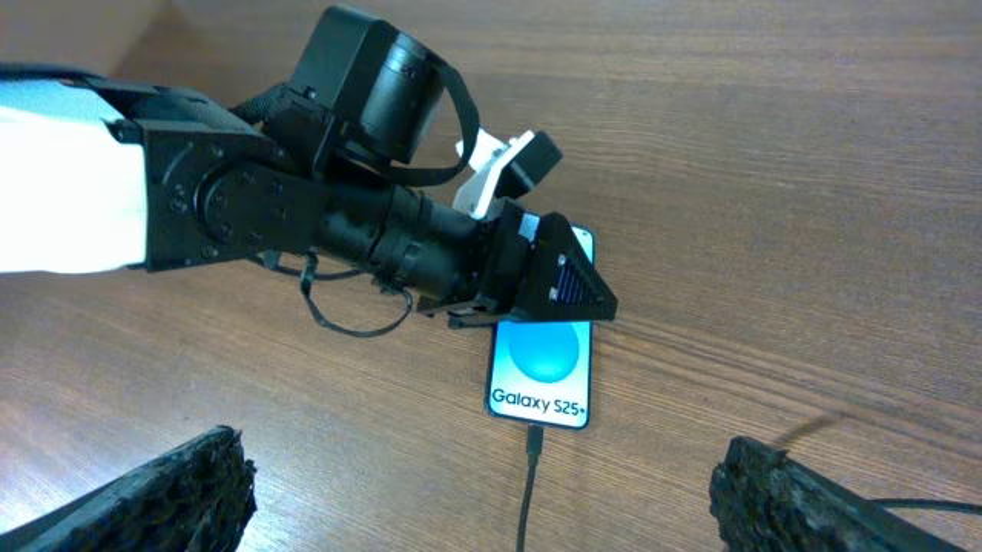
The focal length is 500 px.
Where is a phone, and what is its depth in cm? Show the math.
Location: (537, 393)
Opposite edges: (488, 370), (589, 375)
Size in pixels = √((589 - 488)² + (375 - 370)²) = 101 px
Actual size ≈ 7.4 cm
Distance from the camera = focal length × actual size / size in pixels = 500 × 7.4 / 101 = 36.6 cm
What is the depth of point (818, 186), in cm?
38.3
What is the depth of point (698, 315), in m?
0.363
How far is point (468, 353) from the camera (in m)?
0.399
